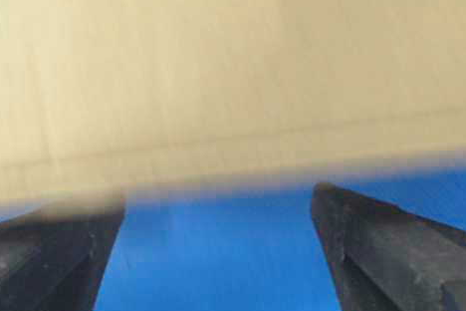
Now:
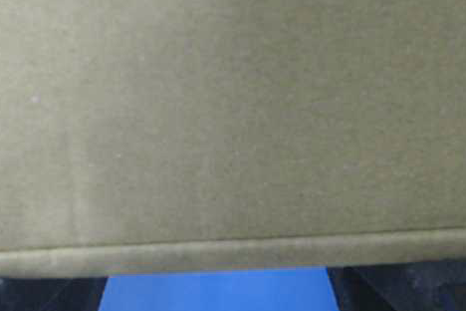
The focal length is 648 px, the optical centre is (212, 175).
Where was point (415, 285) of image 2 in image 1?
on the gripper
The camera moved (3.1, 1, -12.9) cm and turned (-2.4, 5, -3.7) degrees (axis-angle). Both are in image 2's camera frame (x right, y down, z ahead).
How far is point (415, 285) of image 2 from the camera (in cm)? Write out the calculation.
Match in image 1: it moves with the camera, so can't triangulate
Depth ~ 9.7 cm
